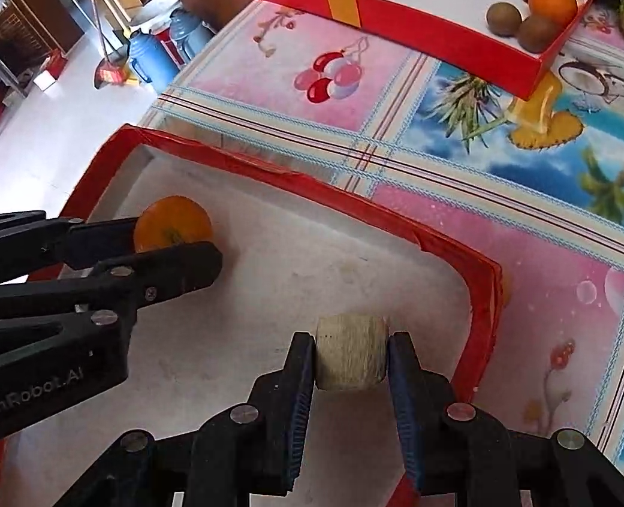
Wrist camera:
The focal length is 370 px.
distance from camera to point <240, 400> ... 0.14 metres
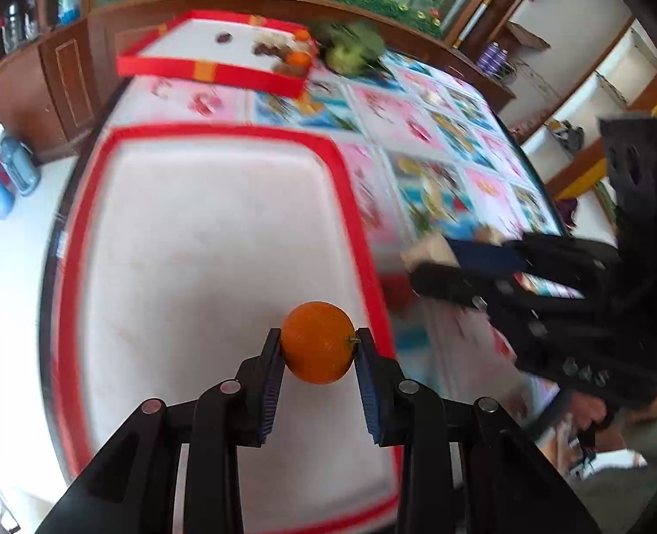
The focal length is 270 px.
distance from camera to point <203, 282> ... 0.16 metres
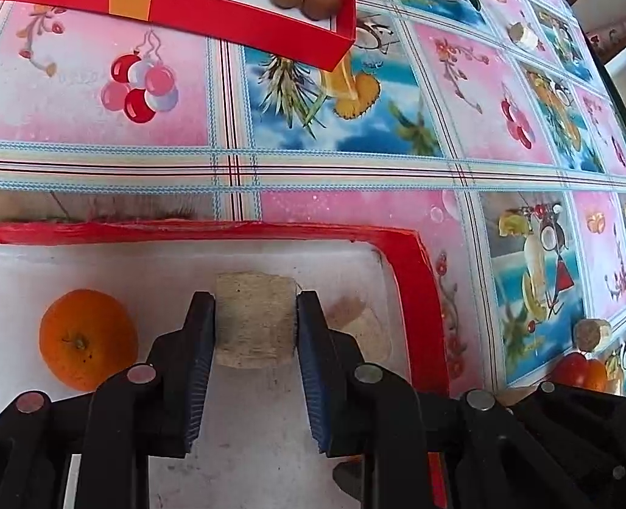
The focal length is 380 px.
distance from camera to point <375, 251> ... 0.18 metres
